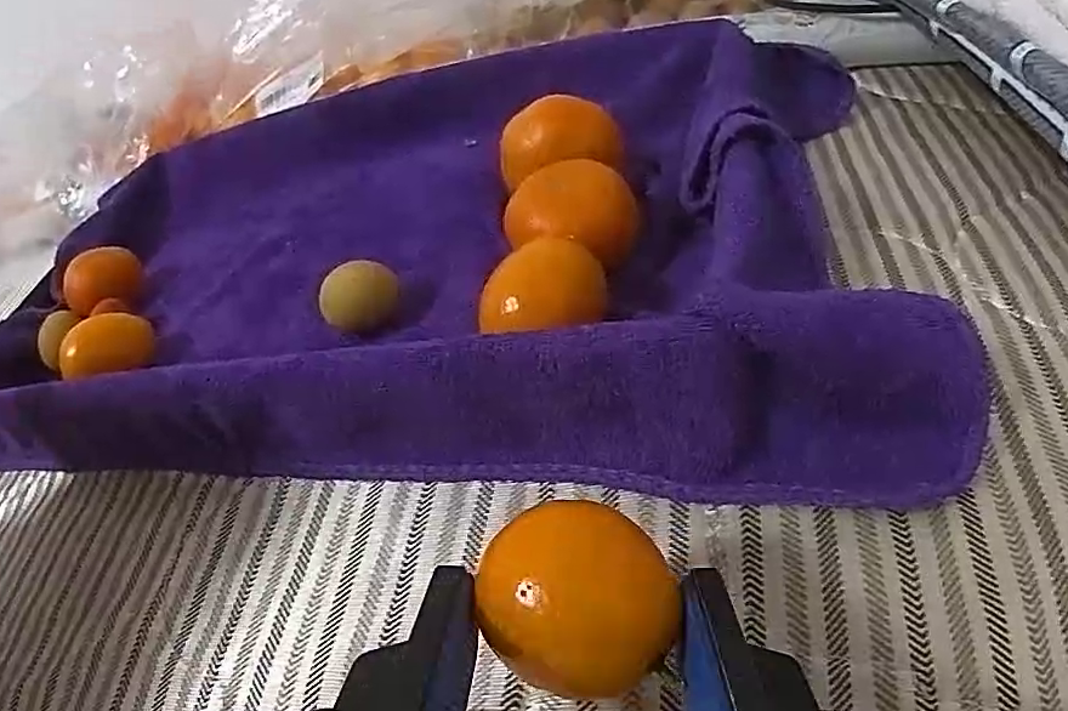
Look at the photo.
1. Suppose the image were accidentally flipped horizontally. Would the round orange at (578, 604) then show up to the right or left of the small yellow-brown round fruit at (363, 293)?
left
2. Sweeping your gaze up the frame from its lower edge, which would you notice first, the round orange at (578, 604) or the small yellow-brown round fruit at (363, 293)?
the round orange
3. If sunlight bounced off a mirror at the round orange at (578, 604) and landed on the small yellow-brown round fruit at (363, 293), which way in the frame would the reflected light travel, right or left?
left
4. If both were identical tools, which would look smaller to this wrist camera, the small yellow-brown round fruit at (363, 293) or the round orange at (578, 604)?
the small yellow-brown round fruit
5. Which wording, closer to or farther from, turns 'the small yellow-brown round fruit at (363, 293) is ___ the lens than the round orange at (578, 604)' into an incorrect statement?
closer to
